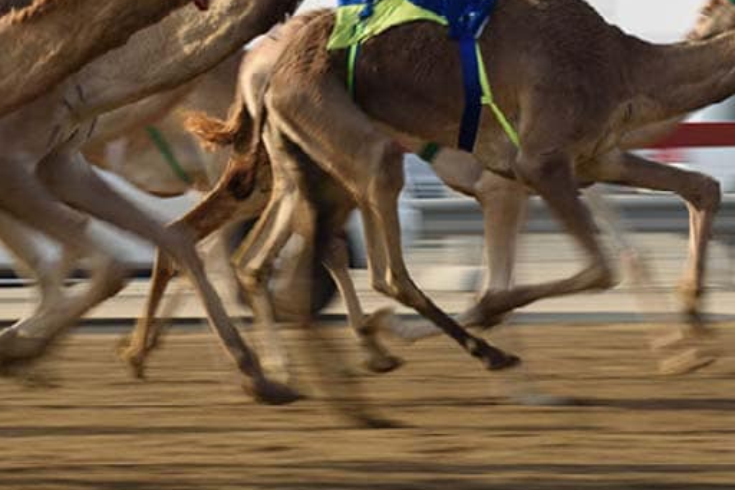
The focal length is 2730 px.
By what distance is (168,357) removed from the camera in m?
14.4

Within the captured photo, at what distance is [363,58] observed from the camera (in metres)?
12.4

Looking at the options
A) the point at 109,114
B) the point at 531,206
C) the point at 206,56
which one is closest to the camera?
the point at 206,56

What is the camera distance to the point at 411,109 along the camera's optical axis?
1242 centimetres

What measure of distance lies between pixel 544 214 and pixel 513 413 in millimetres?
4872

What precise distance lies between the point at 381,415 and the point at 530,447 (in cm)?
117

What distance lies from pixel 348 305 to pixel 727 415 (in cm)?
226

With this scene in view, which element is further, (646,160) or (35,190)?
(646,160)

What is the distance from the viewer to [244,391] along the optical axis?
1155 cm

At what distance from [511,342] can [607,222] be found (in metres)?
2.16

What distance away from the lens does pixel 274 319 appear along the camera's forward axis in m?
12.8

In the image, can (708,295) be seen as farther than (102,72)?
Yes

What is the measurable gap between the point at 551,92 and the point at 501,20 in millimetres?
437

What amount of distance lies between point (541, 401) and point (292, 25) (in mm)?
2130

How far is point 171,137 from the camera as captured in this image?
1404 cm

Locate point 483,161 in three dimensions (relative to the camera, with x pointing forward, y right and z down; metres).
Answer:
(12.65, 0.54, -0.39)

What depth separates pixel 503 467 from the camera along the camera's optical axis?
10131mm

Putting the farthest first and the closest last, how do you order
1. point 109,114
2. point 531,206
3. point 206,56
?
point 531,206 → point 109,114 → point 206,56

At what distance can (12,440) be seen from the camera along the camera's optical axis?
440 inches

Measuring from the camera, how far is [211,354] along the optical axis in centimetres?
1443

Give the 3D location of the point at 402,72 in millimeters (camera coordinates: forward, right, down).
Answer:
(12377, 160, -783)

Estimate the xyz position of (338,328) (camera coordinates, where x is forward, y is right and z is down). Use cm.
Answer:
(1564, -17, 48)
